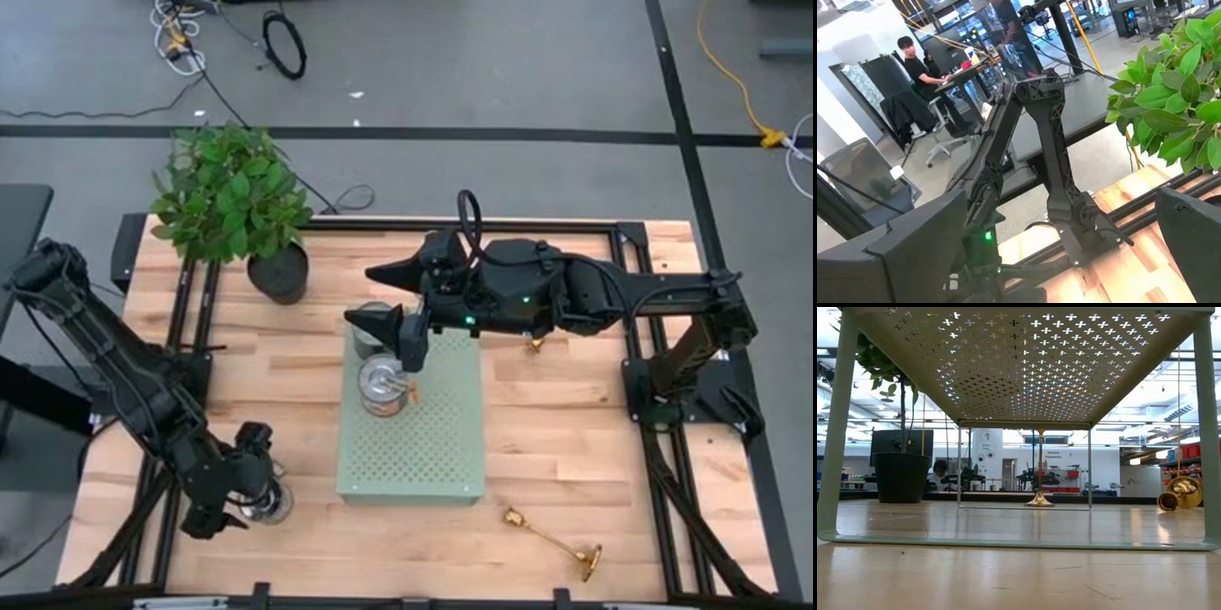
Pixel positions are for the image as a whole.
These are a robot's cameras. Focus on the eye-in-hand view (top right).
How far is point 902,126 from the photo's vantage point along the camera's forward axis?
3672 mm

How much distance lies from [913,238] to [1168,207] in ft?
0.276

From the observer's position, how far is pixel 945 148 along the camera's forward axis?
12.073 ft

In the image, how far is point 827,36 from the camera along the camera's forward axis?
13.832 ft

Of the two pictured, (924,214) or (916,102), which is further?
(916,102)

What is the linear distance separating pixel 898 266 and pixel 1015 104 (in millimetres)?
407

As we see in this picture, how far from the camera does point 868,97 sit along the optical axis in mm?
3756

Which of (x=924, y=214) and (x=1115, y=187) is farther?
(x=1115, y=187)

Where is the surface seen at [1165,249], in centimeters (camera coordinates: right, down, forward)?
(30.6, 20.4, 54.3)

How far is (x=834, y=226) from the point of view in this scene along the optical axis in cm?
47.3

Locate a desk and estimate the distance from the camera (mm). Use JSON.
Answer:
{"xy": [966, 74], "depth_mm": 3525}

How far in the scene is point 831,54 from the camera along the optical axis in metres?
4.231

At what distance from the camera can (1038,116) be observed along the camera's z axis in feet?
1.678

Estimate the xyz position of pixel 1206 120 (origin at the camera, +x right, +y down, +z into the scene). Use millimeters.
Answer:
(182, -31, 252)

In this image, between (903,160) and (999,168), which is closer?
(999,168)

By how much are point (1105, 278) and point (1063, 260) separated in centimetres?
10.3

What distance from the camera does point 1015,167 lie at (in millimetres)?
974

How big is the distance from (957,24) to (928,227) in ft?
13.307
